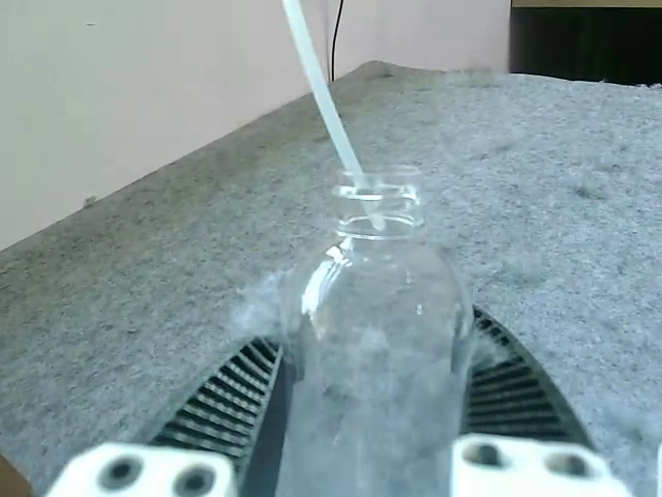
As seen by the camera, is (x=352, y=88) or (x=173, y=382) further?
(x=352, y=88)

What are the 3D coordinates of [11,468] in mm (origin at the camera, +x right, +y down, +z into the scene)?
(-147, 102, 214)

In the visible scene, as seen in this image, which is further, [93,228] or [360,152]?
[360,152]

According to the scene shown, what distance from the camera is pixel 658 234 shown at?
12.46 inches

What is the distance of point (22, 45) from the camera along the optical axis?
0.398 m

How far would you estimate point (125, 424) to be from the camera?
25.4 centimetres

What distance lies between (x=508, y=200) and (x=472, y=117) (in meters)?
0.173

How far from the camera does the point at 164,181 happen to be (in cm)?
49.1

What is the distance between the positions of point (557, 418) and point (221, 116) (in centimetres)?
54.5

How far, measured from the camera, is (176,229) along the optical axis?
0.411m

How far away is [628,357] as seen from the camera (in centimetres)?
24.3

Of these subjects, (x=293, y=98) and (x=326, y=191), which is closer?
(x=326, y=191)

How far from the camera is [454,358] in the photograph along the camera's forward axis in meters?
0.103

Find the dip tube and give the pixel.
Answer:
[326,114]

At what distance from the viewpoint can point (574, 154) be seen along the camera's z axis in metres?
0.418

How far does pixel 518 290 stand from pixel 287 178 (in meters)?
0.250

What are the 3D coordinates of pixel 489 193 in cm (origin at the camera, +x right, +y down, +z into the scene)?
(13.2, -4.5, 38.6)

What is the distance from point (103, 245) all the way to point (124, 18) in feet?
0.744
